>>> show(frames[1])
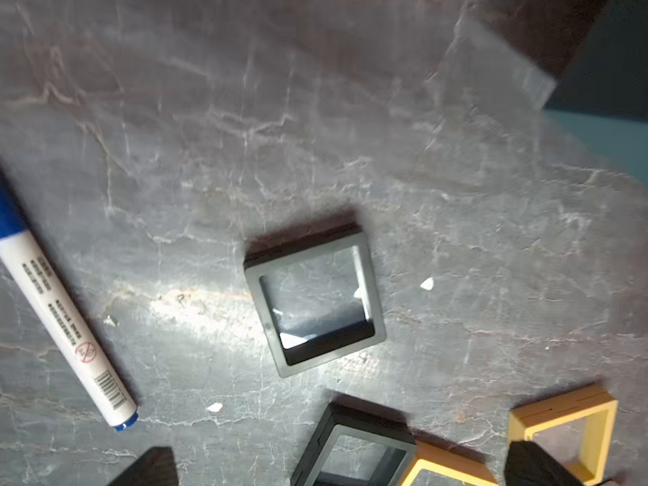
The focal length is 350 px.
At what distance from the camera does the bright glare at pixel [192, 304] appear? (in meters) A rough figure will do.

From where the picture was taken, the bright glare at pixel [192, 304] is about 0.21 m away.

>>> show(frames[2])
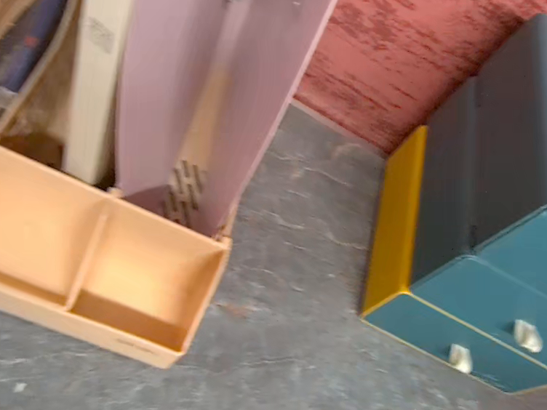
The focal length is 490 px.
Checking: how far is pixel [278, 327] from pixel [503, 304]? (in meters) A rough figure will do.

The estimated distance from pixel [503, 304] to pixel [278, 327] is 0.19 m.

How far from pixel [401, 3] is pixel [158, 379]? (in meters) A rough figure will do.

The distance of pixel [158, 379] from pixel [401, 3] is about 0.39 m.

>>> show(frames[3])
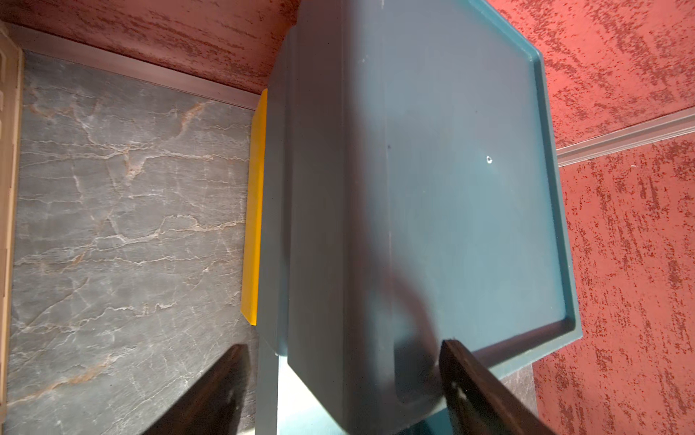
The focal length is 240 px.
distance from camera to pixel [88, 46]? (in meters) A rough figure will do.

The depth of pixel [88, 46] is 0.24 m.

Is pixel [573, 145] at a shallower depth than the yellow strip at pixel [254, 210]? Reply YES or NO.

NO

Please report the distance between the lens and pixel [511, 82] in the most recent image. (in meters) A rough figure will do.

Looking through the camera, pixel [511, 82] in the most recent image is about 0.17 m away.

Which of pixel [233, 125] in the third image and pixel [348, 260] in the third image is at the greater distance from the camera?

Of the pair pixel [233, 125] in the third image and pixel [348, 260] in the third image, the one farther out is pixel [233, 125] in the third image.

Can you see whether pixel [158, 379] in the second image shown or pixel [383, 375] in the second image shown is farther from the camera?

Between pixel [158, 379] in the second image shown and pixel [383, 375] in the second image shown, the greater distance from the camera belongs to pixel [383, 375] in the second image shown.

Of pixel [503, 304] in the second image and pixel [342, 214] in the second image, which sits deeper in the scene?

Between pixel [503, 304] in the second image and pixel [342, 214] in the second image, the one lying at greater depth is pixel [342, 214] in the second image.

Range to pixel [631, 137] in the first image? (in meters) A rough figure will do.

Pixel [631, 137] in the first image is at a depth of 0.13 m.

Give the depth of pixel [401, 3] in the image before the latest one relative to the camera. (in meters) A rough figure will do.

The distance between the lens and pixel [401, 3] in the image before the latest one is 0.49 m.

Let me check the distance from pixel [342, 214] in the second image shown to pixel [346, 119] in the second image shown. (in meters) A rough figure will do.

The segment joining pixel [342, 214] in the second image shown and pixel [346, 119] in the second image shown has a length of 0.14 m.

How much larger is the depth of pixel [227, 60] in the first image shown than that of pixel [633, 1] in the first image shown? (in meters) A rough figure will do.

The offset in depth of pixel [227, 60] in the first image shown relative to pixel [633, 1] in the first image shown is 0.04 m.

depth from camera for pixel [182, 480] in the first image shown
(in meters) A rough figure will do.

Pixel [182, 480] in the first image shown lies at roughly 0.23 m from the camera.

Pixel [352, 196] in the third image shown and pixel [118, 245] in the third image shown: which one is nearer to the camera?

In the comparison between pixel [352, 196] in the third image shown and pixel [118, 245] in the third image shown, the closer to the camera is pixel [352, 196] in the third image shown.

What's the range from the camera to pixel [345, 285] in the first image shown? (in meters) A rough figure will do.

Pixel [345, 285] in the first image shown appears at a camera distance of 0.22 m.

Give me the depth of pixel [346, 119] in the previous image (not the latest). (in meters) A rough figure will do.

The camera is separated from pixel [346, 119] in the previous image (not the latest) by 0.62 m.

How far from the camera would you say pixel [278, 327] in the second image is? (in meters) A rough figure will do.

Pixel [278, 327] in the second image sits 0.43 m from the camera.

